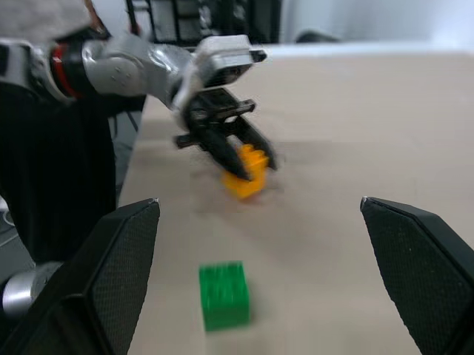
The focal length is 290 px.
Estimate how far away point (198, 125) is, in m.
0.288
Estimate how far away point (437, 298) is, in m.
0.066
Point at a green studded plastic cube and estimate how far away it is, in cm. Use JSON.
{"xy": [224, 291], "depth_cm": 18.2}
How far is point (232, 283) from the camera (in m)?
0.187
